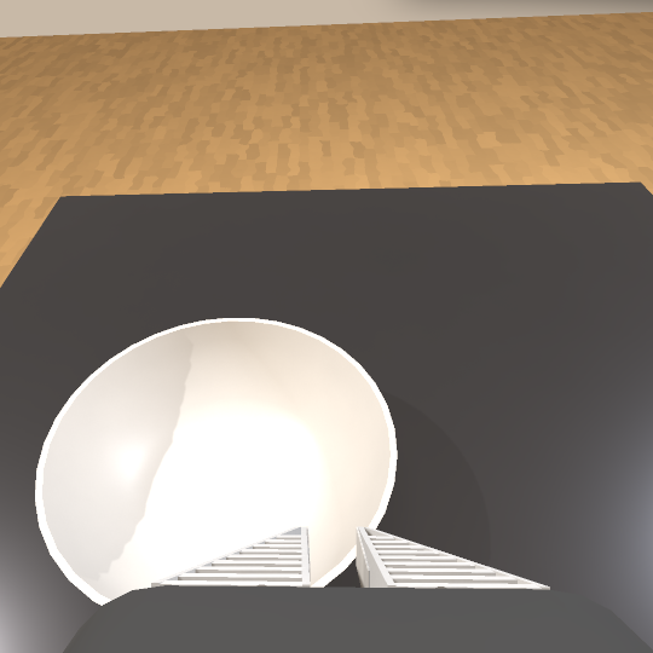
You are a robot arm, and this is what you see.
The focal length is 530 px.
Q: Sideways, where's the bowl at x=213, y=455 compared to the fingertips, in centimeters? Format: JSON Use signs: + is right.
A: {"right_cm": -5.8}
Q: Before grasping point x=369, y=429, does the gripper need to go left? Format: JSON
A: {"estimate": false}
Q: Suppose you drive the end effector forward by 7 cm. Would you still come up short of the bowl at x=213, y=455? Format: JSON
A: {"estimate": true}
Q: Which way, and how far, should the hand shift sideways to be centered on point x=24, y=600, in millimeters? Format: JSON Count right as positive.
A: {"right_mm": -138}
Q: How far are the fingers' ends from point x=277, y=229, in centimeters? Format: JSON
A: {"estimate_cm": 34.6}
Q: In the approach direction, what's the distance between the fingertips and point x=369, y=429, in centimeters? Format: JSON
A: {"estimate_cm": 10.8}
